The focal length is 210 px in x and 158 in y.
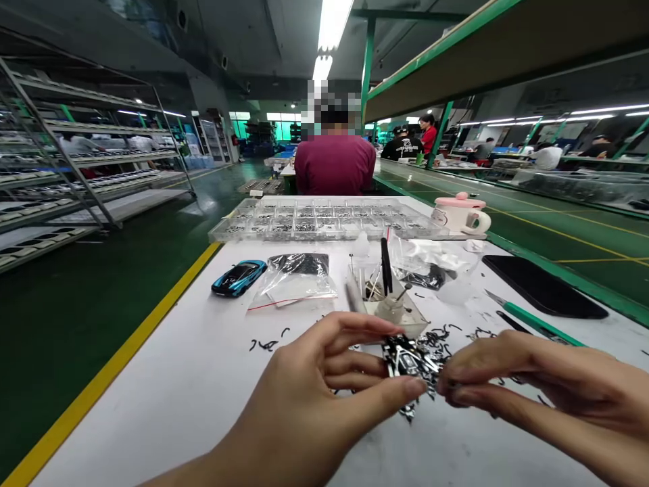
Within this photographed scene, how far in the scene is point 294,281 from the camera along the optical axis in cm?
32.4

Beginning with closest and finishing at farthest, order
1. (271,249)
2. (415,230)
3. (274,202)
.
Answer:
(271,249) → (415,230) → (274,202)

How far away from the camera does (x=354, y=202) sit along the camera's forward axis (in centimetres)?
70.8

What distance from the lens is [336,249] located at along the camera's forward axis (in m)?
0.44

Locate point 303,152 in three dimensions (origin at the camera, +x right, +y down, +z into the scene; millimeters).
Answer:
(-108, -600, 1068)

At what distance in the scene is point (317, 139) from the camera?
3.499ft

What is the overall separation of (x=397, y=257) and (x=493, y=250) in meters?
0.27

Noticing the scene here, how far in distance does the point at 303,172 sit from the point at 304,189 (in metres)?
0.12

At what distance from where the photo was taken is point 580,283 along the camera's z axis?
37.1 cm

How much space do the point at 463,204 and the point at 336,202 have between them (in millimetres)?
351

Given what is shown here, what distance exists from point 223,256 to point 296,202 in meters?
0.36

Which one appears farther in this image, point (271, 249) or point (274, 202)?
point (274, 202)

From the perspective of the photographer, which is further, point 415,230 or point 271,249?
point 415,230

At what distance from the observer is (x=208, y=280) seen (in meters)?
0.33

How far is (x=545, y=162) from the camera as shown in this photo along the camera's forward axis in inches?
183.01

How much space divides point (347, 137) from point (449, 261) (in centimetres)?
103.8

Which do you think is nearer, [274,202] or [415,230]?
[415,230]

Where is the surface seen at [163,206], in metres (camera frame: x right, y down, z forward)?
(-2.176, -0.659, 2.864)

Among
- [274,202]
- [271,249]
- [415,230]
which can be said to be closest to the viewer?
[271,249]

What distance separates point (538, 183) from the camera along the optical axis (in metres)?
1.13

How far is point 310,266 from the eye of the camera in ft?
1.17

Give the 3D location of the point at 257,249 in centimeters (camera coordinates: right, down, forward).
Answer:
(-13.6, 1.6, 43.1)

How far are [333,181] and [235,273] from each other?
90.9 centimetres
